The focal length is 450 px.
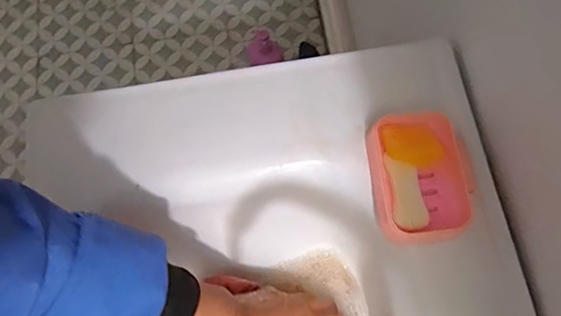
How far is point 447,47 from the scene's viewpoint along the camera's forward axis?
1.578 ft

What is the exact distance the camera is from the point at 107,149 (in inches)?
18.49

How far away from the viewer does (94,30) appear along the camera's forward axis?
54.26 inches

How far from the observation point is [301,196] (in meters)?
0.47

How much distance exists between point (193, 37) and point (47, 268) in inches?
47.65

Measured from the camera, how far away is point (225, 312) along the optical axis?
41.6cm

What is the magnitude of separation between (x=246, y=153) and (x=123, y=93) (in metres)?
0.15

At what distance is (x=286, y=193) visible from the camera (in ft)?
1.55

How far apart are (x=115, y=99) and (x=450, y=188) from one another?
357 millimetres

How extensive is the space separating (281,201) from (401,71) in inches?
7.47

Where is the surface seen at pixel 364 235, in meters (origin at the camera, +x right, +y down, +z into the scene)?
(0.090, 0.083, 0.480)

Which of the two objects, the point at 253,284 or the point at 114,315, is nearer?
the point at 114,315

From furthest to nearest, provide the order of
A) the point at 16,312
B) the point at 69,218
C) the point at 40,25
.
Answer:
the point at 40,25
the point at 69,218
the point at 16,312

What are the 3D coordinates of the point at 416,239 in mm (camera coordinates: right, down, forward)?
(127, 76, 416)

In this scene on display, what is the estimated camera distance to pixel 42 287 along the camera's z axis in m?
0.28

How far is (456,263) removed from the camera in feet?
1.52

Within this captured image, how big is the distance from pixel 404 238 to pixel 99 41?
4.090ft

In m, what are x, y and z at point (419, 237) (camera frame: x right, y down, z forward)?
(0.128, 0.073, 0.410)

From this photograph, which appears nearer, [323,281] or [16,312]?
[16,312]

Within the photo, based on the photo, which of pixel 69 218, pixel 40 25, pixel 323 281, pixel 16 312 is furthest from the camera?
pixel 40 25

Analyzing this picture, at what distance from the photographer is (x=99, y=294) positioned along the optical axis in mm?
310

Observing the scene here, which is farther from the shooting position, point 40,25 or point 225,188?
point 40,25

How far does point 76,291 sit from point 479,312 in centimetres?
37.3
